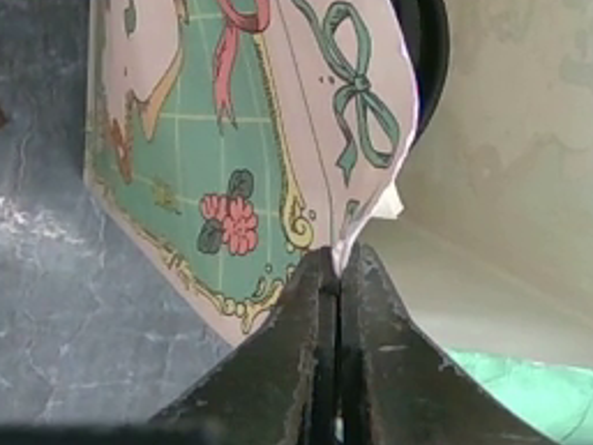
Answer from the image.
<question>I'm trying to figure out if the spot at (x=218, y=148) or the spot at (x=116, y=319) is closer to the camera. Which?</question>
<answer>The spot at (x=218, y=148).</answer>
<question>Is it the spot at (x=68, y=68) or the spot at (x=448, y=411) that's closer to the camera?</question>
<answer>The spot at (x=448, y=411).</answer>
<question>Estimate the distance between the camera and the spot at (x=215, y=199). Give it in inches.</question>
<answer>8.0 inches.</answer>
